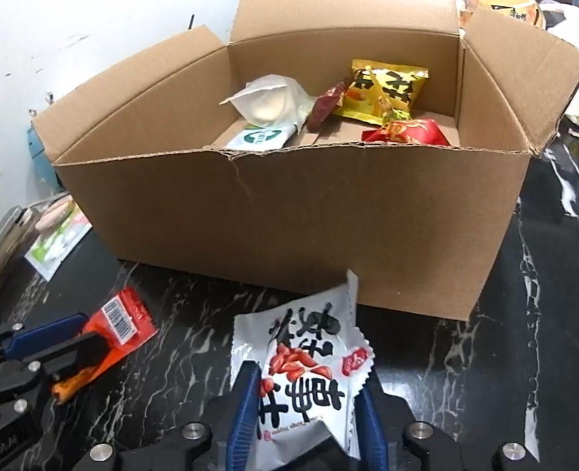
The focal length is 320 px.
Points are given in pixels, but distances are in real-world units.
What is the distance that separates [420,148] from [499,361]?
10.1 cm

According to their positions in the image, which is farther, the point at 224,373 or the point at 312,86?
the point at 312,86

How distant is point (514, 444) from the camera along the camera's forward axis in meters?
0.054

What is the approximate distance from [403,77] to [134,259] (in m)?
0.261

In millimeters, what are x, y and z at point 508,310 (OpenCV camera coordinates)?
(107, 33, 125)

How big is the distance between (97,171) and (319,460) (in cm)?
15.9

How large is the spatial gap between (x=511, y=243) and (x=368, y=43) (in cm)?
21.9

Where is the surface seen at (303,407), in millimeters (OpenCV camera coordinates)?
(4, 55, 92)

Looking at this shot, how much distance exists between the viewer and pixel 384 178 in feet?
0.286

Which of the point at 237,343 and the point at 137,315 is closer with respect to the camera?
the point at 237,343

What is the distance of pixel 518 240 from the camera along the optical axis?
0.504 ft

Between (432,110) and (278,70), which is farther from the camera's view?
(278,70)

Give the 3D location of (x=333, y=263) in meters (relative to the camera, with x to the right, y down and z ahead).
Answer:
(0.018, 0.011, 0.125)

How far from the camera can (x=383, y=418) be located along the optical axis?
0.254 feet

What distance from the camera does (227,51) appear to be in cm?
30.2

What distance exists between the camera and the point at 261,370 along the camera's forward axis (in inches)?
4.69

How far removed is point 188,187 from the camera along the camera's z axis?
116 millimetres

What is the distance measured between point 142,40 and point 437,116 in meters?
0.500

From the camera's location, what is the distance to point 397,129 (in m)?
0.191

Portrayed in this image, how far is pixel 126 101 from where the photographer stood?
0.204m

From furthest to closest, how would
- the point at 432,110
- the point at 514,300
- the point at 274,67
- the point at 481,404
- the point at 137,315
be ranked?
the point at 274,67, the point at 432,110, the point at 137,315, the point at 514,300, the point at 481,404

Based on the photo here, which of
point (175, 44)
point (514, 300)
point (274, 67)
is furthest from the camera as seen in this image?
point (274, 67)

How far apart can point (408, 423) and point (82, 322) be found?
18.3cm
